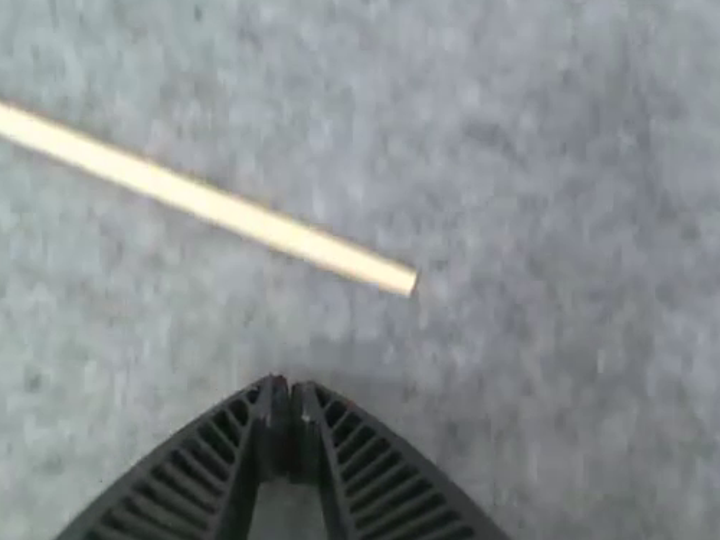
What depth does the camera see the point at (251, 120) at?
153 mm.
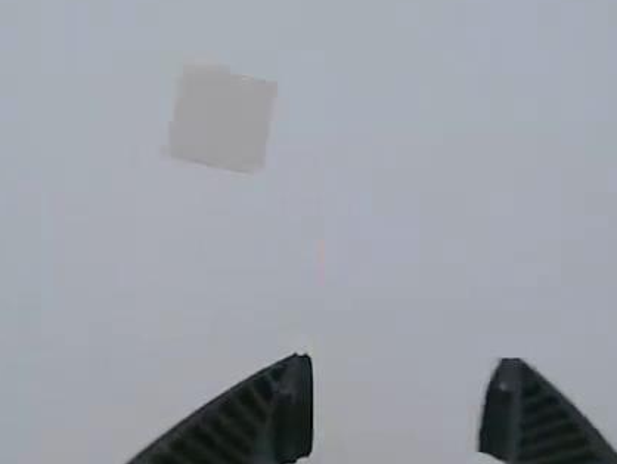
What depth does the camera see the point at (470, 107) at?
384 mm.
